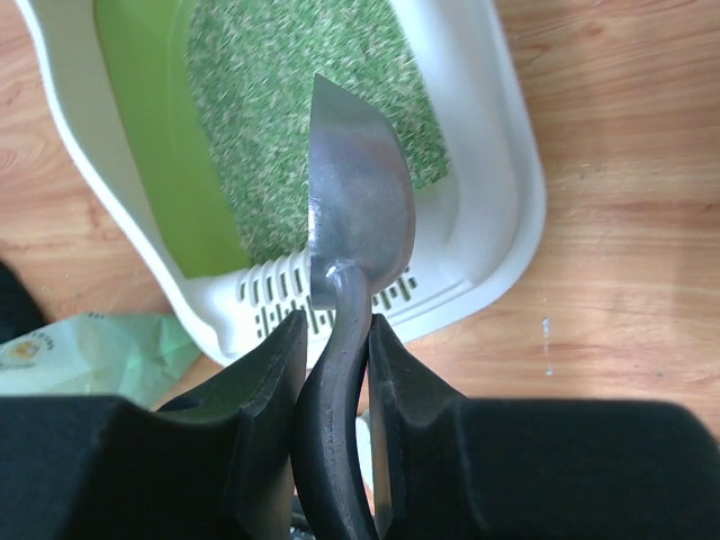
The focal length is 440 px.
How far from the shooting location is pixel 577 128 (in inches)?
11.00

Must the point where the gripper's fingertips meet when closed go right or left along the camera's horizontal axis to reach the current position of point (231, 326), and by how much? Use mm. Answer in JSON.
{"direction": "left", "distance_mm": 81}

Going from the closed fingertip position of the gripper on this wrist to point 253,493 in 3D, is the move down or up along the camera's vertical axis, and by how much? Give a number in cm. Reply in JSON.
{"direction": "down", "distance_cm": 1.7}

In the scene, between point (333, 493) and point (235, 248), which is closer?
point (333, 493)

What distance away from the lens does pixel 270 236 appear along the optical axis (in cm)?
38.3

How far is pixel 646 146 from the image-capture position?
0.868ft

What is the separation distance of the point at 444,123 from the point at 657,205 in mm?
157

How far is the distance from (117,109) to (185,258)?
134 mm

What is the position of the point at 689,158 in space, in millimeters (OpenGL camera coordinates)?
(197, 64, -256)

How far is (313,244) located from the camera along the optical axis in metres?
0.146

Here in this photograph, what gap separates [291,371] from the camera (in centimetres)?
10.8

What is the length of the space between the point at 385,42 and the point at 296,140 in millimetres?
101

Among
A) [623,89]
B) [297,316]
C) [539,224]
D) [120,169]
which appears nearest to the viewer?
[297,316]

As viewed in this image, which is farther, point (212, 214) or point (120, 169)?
point (212, 214)

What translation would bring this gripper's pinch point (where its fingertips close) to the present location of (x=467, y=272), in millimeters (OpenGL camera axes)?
(64, 17, -77)

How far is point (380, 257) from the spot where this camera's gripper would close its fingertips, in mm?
27

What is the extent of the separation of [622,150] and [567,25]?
0.286 ft

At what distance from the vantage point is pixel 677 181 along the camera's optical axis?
260mm

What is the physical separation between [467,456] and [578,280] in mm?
291

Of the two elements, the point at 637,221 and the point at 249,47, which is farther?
the point at 249,47

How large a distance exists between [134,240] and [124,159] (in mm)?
69

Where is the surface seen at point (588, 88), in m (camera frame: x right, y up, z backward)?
(0.147, 0.113, -0.274)

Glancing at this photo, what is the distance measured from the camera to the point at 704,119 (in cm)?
25.1

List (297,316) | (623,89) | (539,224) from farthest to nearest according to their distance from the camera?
(623,89)
(539,224)
(297,316)

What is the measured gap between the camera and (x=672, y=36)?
253 millimetres

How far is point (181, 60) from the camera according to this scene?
40.3 centimetres

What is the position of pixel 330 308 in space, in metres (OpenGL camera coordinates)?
(-0.009, -0.015, -0.153)
